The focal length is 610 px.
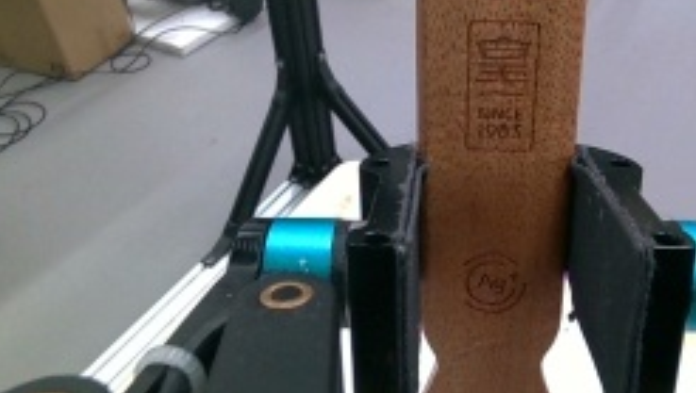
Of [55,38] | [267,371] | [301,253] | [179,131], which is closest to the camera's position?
[267,371]

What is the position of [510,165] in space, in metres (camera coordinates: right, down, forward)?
(0.026, -0.005, 0.094)

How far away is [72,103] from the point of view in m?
1.931

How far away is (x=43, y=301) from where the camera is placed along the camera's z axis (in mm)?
1378

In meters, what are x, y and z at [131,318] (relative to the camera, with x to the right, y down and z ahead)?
(-0.430, 0.244, 1.323)

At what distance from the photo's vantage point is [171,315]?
51.53 inches

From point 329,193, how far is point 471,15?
544 mm

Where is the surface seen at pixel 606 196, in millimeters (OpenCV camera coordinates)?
(36, 0, 81)

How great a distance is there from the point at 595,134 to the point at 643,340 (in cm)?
174.5

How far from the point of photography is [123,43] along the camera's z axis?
7.006 ft

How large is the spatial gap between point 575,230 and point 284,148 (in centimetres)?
157.4

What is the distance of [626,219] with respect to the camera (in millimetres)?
74

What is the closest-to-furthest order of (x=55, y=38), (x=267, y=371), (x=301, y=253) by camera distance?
(x=267, y=371), (x=301, y=253), (x=55, y=38)

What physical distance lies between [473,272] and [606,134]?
1733 mm

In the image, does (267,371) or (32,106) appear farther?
(32,106)

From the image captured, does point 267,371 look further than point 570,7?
No

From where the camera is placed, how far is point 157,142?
1.759 m

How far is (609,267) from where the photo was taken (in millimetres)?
79

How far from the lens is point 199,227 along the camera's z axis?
149.9 cm

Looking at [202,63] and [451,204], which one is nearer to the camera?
[451,204]

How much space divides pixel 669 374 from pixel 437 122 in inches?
1.88

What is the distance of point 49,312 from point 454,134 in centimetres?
142.6

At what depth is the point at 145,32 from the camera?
2.165 m
